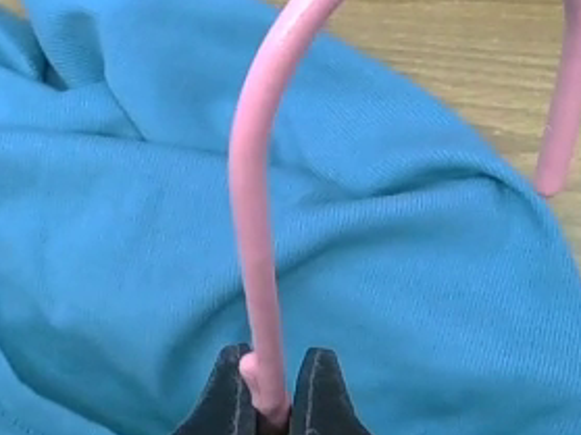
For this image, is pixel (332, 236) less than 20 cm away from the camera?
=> no
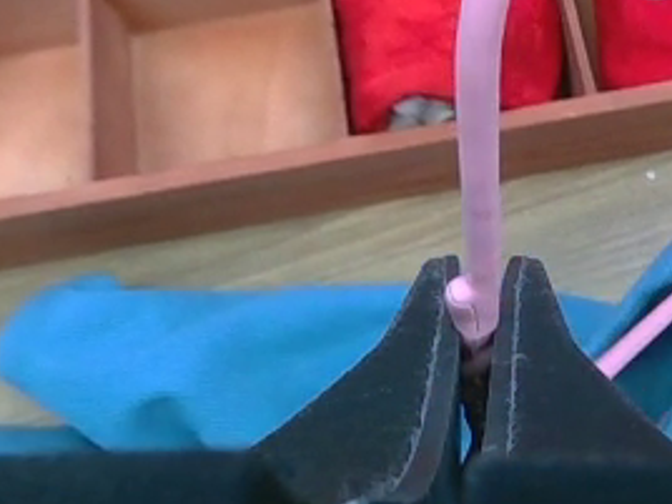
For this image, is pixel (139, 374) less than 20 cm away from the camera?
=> no
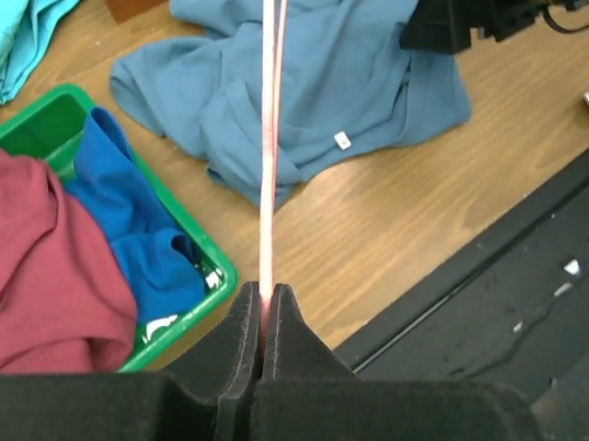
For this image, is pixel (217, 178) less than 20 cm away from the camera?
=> no
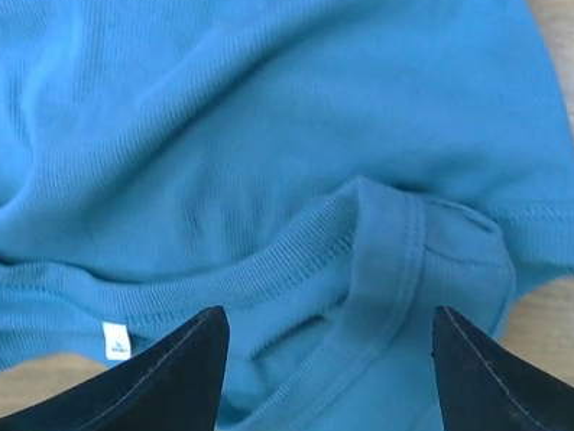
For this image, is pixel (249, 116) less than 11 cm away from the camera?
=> no
